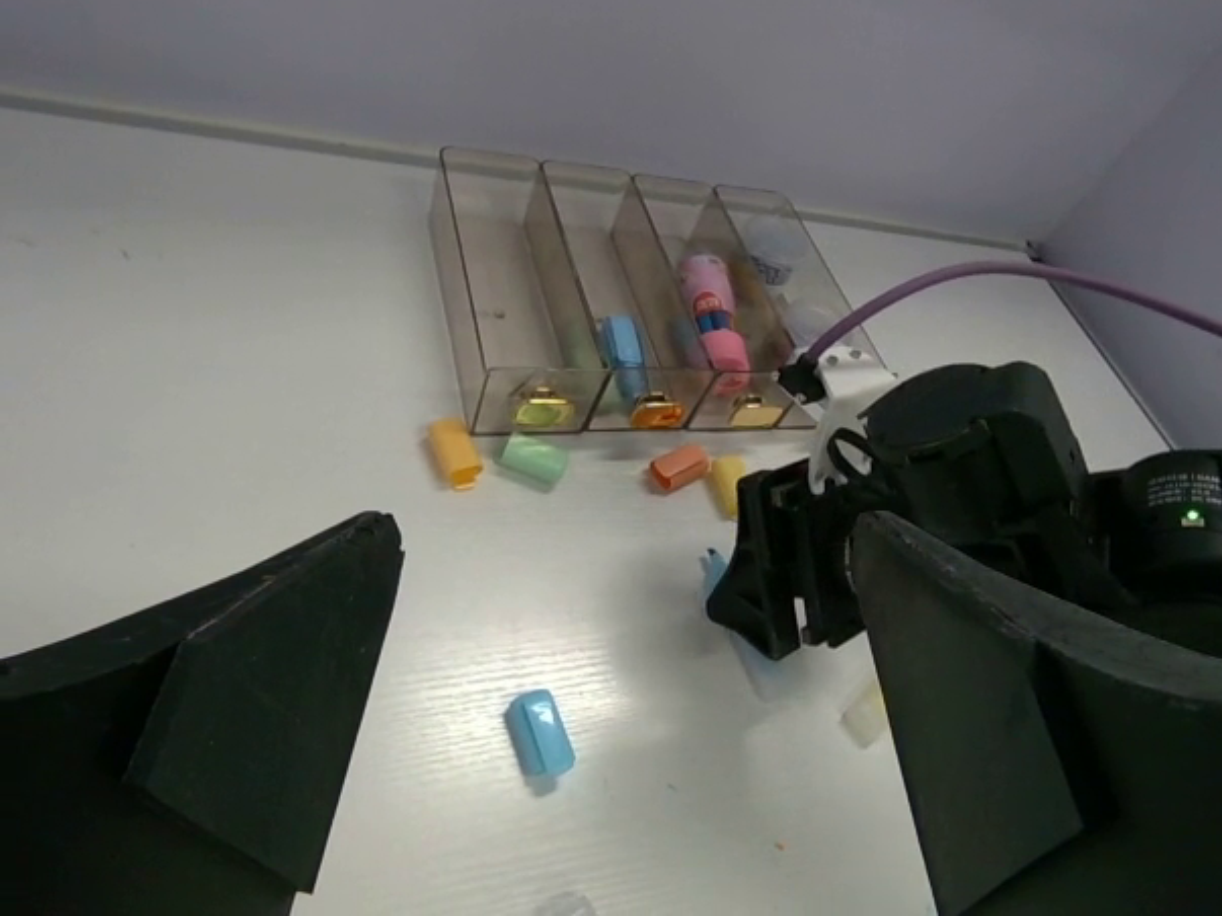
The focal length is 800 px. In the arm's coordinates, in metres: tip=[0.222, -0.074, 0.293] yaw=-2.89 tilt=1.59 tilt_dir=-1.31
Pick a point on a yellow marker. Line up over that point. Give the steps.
Yellow marker: pixel (448, 434)
Spot straight below the gripper: (430, 868)
Gap right in the image ≈ -0.032 m, ignoring height (the point only appears right of the landing spot because of the viewpoint)
Gap up in the image ≈ 0.232 m
Image right, in the arm's axes = (cos(yaw), sin(yaw)) = (cos(-2.89), sin(-2.89)) = (-0.969, -0.249)
Image up, in the arm's axes = (-sin(yaw), cos(yaw)) = (0.249, -0.969)
Move = gap right × image right + gap up × image up = -0.032 × (-0.969, -0.249) + 0.232 × (0.249, -0.969) = (0.089, -0.217) m
Goal = tip + move = (0.222, -0.074) + (0.089, -0.217) = (0.311, -0.291) m
Distance to move = √(0.089² + (-0.217)²) = 0.235 m
Lined up already (within 0.02 m)? 0.235 ≥ 0.02, so no
